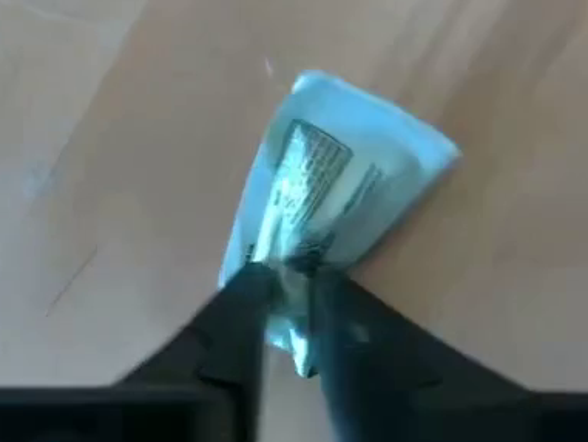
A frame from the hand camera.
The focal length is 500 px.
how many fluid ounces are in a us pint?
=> there are 16 fluid ounces in a us pint.
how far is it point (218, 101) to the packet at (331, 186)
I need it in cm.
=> 2.7 centimeters
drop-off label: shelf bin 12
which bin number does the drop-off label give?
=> bin 12
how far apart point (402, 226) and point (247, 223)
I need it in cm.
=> 3.1 centimeters
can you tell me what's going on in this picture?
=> a dark two-fingered gripper is positioned over a small shiny packet with printed text, lying on a light brownish surface.
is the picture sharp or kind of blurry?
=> pretty blurry
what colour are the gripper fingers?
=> they're black or very dark.
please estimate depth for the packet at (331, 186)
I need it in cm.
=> 9.5 centimeters
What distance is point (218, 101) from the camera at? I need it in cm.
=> 9.6 centimeters
